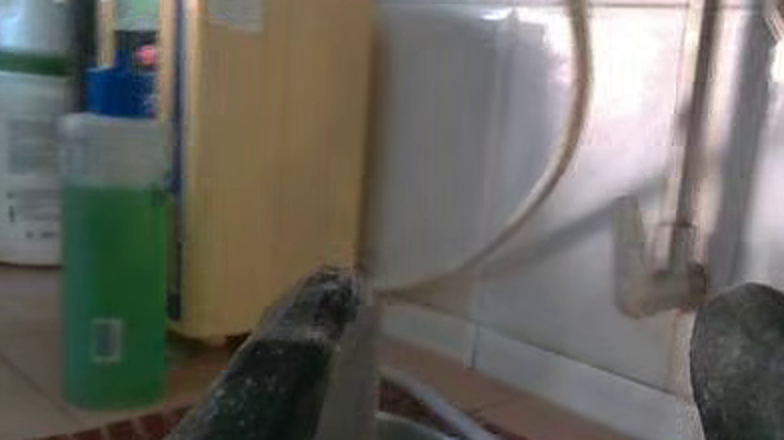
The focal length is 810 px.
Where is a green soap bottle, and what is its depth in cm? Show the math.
Position in the image: (113, 145)
Edges: (115, 67), (115, 407)
Apparent size = 407 - 67 = 340 px
Physical size: about 19.9 cm
Distance from the camera = focal length * physical size / apparent size = 810 * 19.9 / 340 = 47.4 cm
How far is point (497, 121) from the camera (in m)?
0.59
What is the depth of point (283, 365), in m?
0.07
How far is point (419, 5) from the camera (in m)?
0.63
